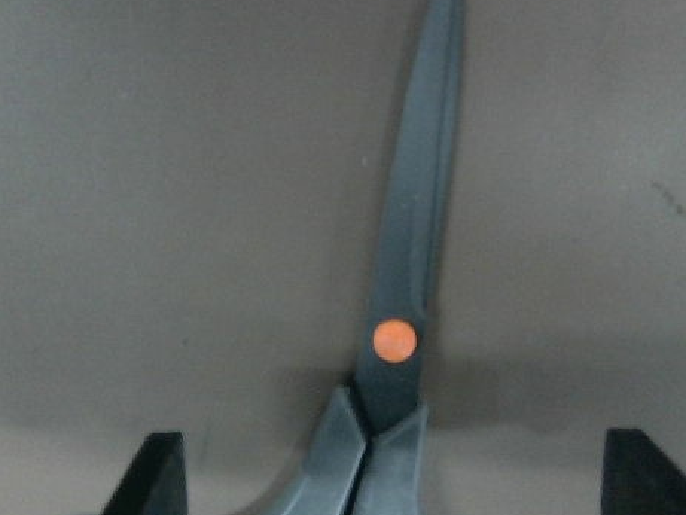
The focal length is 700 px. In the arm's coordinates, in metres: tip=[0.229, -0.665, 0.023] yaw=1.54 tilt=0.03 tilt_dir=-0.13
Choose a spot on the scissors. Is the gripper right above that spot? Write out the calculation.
Scissors: at (393, 410)
Where the gripper would land: (393, 434)
Offset right in the picture: about 0.001 m
Offset up in the picture: about 0.005 m
Picture right, in the arm's axes = (cos(yaw), sin(yaw)) = (cos(1.54), sin(1.54)) = (0.031, 1.000)
Picture up, in the arm's axes = (-sin(yaw), cos(yaw)) = (-1.000, 0.031)
Move = offset right * picture right + offset up * picture up = 0.001 * (0.031, 1.000) + 0.005 * (-1.000, 0.031) = (-0.005, 0.001) m
New position = tip + move = (0.229, -0.665) + (-0.005, 0.001) = (0.224, -0.664) m
Length of the move = sqrt((-0.005)^2 + 0.001^2) = 0.005 m
Lined up (within 0.02 m)? 0.005 < 0.02, so yes
